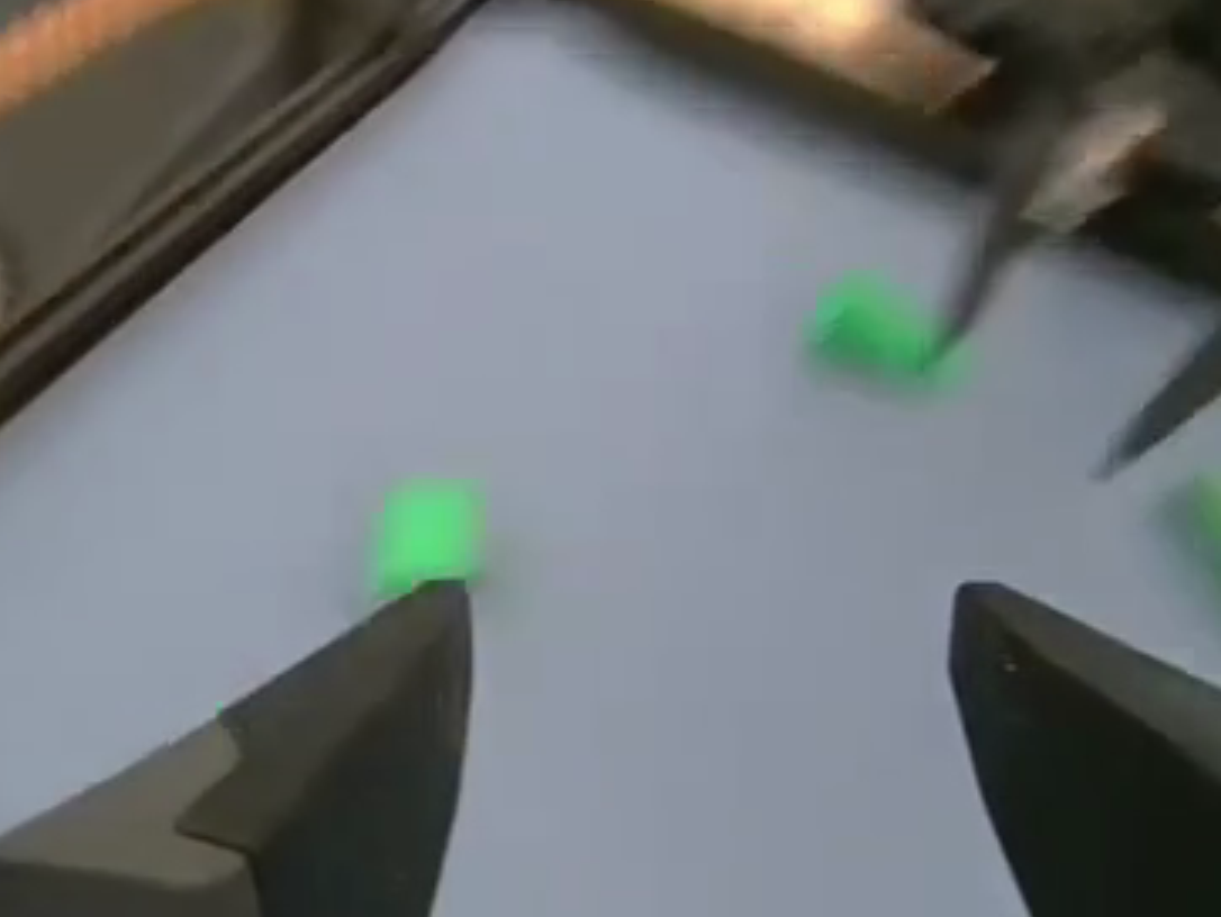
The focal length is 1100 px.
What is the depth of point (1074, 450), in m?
0.453
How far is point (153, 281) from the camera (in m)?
0.406
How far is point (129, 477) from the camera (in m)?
0.356
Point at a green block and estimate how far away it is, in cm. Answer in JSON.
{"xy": [433, 527], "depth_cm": 34.3}
